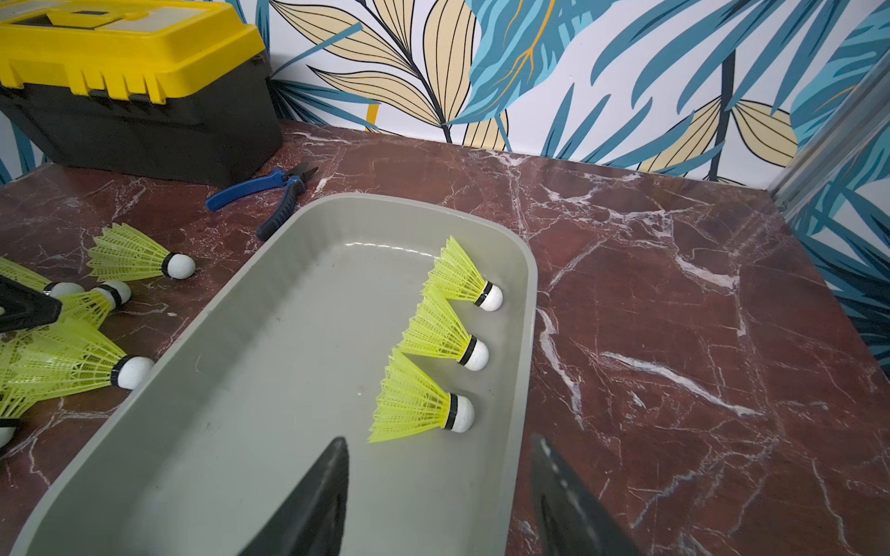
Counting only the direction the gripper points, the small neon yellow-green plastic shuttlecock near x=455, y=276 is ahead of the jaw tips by 0.210 meters.
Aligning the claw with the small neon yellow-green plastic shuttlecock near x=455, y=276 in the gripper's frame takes 0.015 meters right and 0.050 meters down.
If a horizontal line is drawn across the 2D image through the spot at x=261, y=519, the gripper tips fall above it.
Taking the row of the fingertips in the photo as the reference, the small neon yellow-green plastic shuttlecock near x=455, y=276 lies above it.
